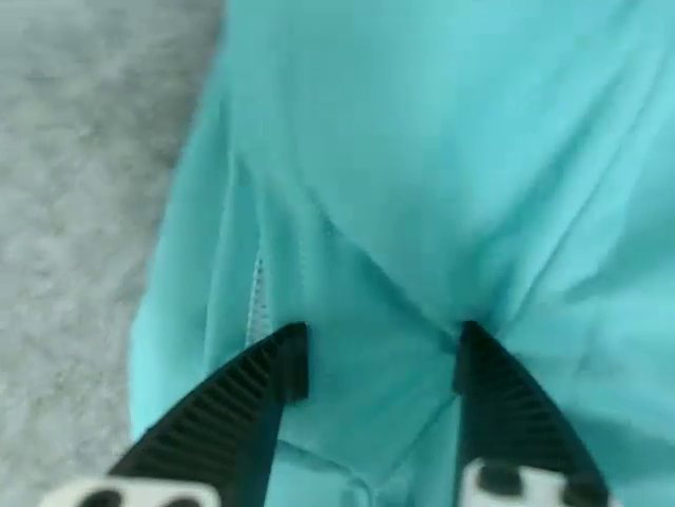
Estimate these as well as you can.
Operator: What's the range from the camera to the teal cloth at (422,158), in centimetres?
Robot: The depth is 11.9 centimetres.
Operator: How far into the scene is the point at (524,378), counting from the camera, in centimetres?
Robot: 10.1 centimetres, roughly.
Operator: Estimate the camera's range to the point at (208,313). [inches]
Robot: The depth is 5.0 inches.
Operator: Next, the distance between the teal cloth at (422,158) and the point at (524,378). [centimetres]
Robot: Somewhere around 5.6 centimetres.
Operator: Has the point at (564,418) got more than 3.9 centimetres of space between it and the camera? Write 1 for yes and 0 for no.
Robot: 1
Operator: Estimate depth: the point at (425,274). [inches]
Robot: Estimated at 4.9 inches.
